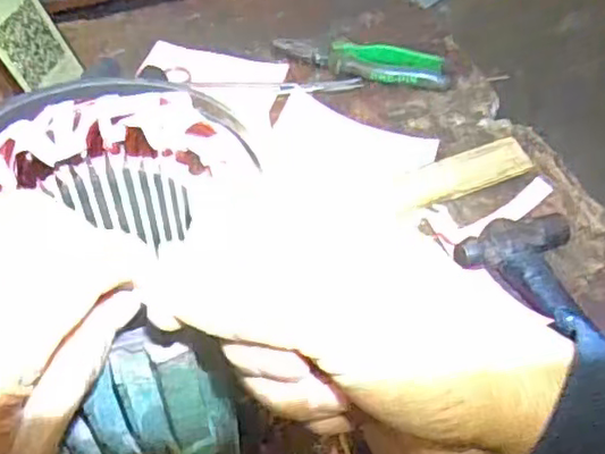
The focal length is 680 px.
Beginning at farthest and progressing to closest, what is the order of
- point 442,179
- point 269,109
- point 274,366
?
point 269,109, point 442,179, point 274,366

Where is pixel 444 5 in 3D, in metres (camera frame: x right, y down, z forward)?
(0.414, -0.647, 1.969)

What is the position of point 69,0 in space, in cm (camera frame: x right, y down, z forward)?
(-57.6, -56.2, 170.9)

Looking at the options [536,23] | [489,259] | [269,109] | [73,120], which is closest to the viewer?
[73,120]

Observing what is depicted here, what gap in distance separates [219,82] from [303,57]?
96 millimetres

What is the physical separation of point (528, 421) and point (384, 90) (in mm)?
569

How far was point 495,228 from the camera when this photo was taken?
577mm

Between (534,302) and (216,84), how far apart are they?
1.340 ft

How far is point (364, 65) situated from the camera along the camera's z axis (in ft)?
2.39

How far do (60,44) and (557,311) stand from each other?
19.02 inches

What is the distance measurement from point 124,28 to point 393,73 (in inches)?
12.36

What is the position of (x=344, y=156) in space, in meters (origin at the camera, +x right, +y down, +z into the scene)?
(0.041, -0.070, 0.666)

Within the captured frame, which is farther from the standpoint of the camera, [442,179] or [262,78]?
[262,78]

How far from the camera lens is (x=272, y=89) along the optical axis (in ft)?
2.40

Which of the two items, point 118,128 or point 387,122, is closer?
point 118,128

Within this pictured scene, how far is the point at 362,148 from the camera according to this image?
0.67 meters

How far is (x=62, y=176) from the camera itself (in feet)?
1.22

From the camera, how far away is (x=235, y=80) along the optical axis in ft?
2.45

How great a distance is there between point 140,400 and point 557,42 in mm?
1852

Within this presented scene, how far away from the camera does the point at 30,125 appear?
13.70 inches

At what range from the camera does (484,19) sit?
2041 mm

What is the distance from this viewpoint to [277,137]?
67.6 centimetres

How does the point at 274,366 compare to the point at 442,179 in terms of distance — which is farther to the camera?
the point at 442,179
